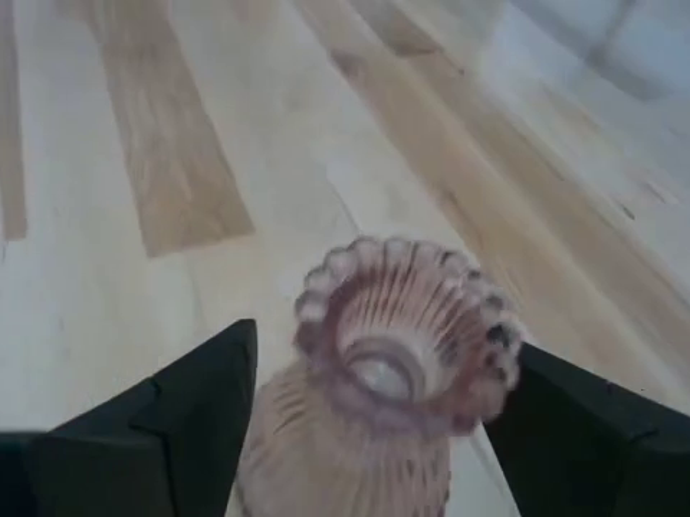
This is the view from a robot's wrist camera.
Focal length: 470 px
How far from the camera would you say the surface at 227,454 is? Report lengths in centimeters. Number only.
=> 8.1
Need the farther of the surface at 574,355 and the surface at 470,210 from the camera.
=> surface at 470,210
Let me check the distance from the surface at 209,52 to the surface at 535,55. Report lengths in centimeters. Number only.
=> 21.9
